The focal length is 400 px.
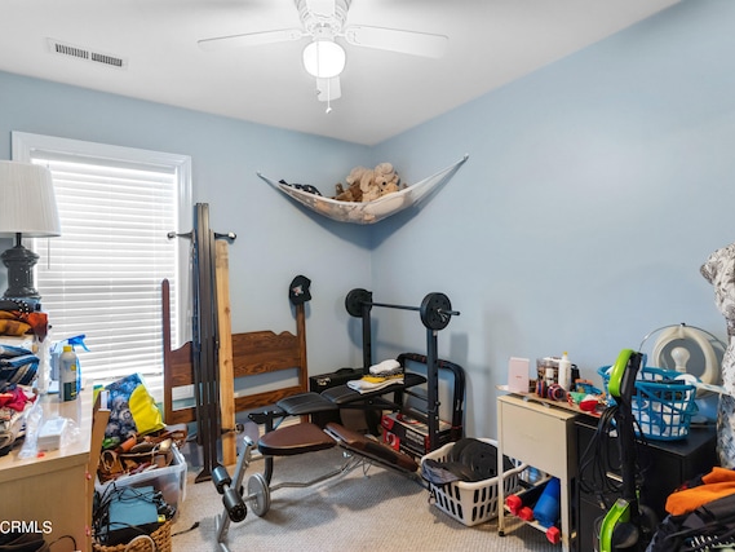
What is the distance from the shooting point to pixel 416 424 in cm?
297

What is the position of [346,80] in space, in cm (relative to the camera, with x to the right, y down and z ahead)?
(-14, -124, 257)

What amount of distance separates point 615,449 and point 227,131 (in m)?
3.14

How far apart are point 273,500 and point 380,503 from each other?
0.64m

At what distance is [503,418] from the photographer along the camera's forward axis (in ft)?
7.04

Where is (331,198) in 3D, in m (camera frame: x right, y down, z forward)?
(-0.33, -0.69, 3.58)

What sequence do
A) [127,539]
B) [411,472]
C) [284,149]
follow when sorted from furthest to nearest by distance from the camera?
[284,149]
[411,472]
[127,539]

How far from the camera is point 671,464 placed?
62.0 inches

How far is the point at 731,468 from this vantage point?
4.91 feet

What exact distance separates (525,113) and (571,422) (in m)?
1.83

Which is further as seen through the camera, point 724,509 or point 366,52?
point 366,52

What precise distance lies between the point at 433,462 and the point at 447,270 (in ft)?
4.51

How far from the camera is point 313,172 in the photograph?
11.7ft

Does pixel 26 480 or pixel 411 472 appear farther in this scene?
pixel 411 472

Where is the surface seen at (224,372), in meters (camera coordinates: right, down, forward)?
(-1.02, 0.68, 2.81)

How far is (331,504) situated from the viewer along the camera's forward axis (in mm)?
2376

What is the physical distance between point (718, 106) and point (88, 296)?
361 cm

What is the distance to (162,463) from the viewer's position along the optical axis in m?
2.23

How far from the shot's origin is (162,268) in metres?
2.89

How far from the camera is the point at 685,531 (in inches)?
45.9

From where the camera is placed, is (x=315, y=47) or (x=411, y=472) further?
(x=411, y=472)

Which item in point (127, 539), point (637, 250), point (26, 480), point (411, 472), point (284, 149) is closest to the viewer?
point (26, 480)

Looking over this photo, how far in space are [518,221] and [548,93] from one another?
77cm
